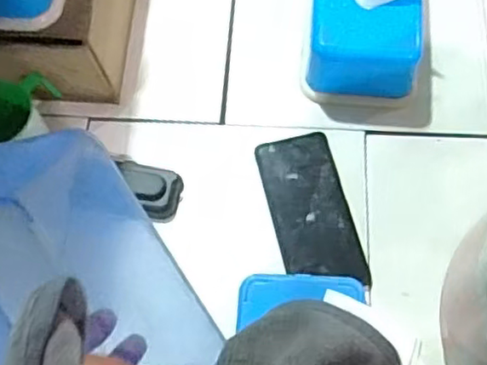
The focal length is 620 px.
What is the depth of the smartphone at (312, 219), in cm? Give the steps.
Edges: (320, 132), (362, 285)
Real span parallel to the image plane ≈ 15.9 cm
Span in the image = √((362 − 320)² + (285 − 132)²) = 159 px
Depth = focal length × real span / span in the image = 620 × 15.9 / 159 = 62.0 cm
